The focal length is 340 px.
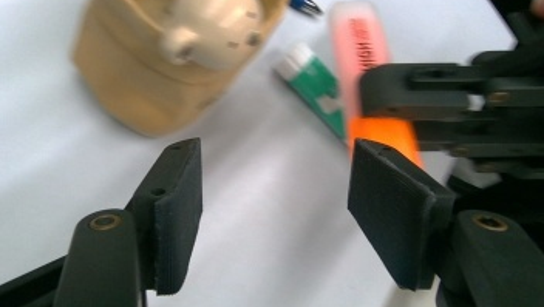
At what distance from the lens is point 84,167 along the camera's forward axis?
0.512 feet

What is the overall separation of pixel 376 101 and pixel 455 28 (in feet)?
1.081

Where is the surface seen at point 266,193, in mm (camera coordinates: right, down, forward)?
(-4, 24, 204)

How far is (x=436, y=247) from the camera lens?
7.5 centimetres

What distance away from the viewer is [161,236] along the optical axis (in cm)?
7.5

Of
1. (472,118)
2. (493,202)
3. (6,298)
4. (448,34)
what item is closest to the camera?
(6,298)

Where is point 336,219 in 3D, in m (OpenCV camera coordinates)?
(0.043, 0.045, 0.226)

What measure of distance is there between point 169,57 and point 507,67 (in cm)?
11.8

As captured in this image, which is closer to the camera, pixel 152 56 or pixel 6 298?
pixel 6 298

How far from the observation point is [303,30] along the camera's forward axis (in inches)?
10.08

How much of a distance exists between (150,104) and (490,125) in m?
0.153

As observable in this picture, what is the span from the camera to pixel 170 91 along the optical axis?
13.4 cm

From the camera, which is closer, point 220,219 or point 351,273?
point 220,219

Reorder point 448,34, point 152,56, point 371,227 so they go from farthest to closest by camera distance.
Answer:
point 448,34, point 152,56, point 371,227

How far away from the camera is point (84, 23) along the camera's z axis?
133 millimetres

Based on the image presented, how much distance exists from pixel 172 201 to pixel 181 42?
4.6 centimetres

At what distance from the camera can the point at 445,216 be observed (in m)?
0.072

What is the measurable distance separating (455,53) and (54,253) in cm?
39.5

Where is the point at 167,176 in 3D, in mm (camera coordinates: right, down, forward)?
(-26, 6, 83)

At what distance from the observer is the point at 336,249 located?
220 millimetres

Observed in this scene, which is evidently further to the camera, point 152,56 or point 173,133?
point 173,133

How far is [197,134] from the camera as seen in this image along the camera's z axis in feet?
0.624

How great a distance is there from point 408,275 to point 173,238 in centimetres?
5.6
